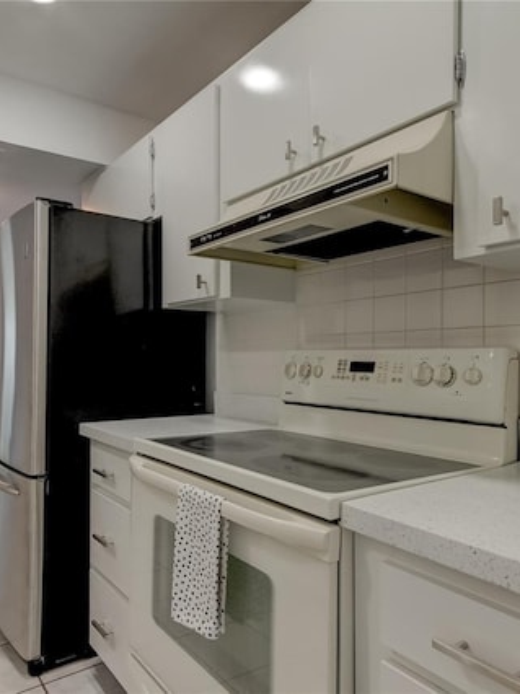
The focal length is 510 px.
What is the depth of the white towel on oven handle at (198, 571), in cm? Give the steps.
Edge pixels: (201, 489), (197, 635)
Real size: about 33.0 cm
Size in the image = sqrt((201 - 197)^2 + (635 - 489)^2) = 146 px
Depth = focal length * real size / size in the image = 510 * 33.0 / 146 = 115.3 cm
